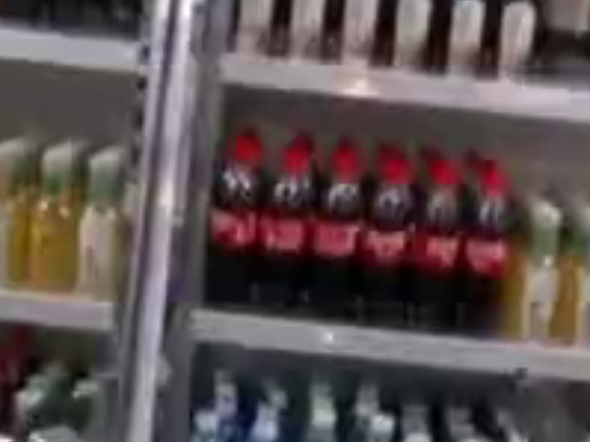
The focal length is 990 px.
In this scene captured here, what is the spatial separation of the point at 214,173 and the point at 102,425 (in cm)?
38.2

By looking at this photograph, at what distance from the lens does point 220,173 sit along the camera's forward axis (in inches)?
54.36

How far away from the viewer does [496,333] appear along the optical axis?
1.397 metres

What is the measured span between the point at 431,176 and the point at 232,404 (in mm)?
449

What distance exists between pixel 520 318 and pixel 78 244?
627mm

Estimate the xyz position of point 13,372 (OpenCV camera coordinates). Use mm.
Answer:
(-414, 221, 1452)

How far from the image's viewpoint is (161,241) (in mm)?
1274

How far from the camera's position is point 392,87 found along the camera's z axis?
1.355 m

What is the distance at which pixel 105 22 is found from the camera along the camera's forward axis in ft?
4.634

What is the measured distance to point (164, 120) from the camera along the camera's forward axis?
4.123ft

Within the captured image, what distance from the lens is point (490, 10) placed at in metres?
1.385

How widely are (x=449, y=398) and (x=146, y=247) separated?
1.941ft

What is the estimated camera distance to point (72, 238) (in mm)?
1387

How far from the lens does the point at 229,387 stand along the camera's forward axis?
152.5 cm

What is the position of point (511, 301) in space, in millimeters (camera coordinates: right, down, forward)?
(306, 112, 1389)

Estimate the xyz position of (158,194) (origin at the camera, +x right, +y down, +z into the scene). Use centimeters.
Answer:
(-17.6, -3.5, 127.0)
